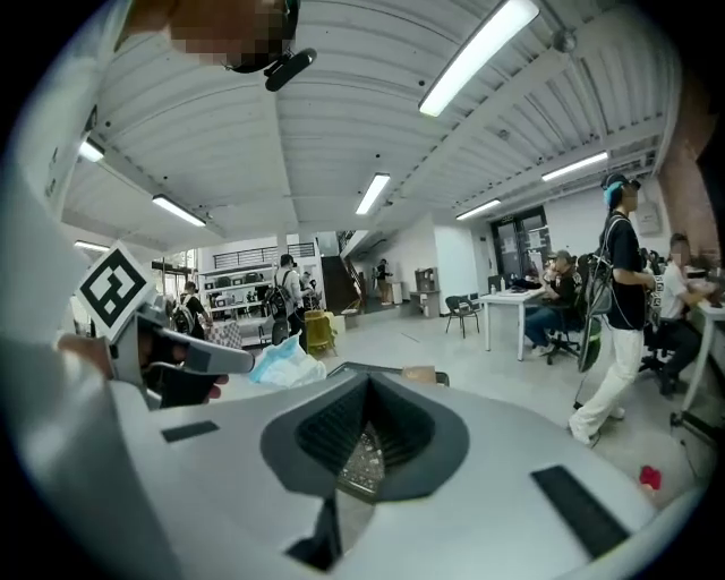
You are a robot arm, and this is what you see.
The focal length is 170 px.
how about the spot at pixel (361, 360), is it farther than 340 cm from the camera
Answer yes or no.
No

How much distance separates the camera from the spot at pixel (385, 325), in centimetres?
The depth is 425.7 cm.

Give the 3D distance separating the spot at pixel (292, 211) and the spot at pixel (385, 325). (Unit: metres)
I get 3.353 m.

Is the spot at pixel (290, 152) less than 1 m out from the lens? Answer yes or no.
No

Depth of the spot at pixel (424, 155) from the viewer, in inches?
The spot at pixel (424, 155) sits about 82.2 in away.

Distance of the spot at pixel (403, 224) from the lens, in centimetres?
Estimated at 518.1 cm.

